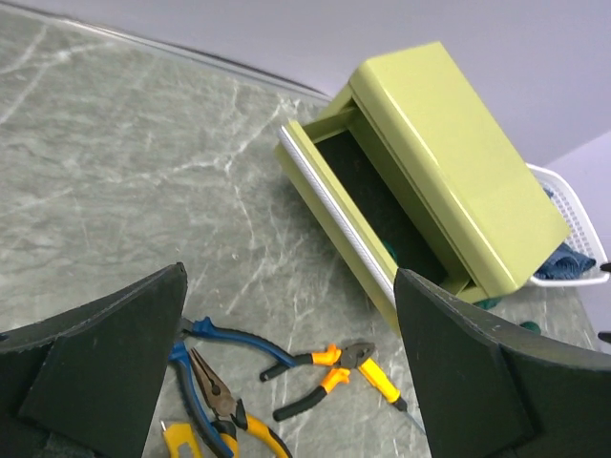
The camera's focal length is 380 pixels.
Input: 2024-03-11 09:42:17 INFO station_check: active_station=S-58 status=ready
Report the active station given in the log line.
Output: The active station is S-58.
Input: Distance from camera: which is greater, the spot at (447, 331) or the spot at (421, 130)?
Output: Of the pair the spot at (447, 331) and the spot at (421, 130), the one farther out is the spot at (421, 130).
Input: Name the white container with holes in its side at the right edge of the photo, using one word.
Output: Basket
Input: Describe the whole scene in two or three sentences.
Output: Several hand tools, including pliers with blue, orange and yellow handles, lie on a grey marble-patterned surface. Behind them is a yellow-green box with an open drawer, and a white basket holding dark blue fabric sits at the right. Two dark gripper fingers reach in from the bottom of the view.
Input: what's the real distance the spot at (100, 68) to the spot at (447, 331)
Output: The spot at (100, 68) and the spot at (447, 331) sit about 19.2 inches from each other.
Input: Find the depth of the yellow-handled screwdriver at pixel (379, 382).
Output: The yellow-handled screwdriver at pixel (379, 382) sits 17.1 inches from the camera.
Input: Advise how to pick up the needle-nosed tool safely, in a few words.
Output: Grip the handles, avoiding the pointed jaws.
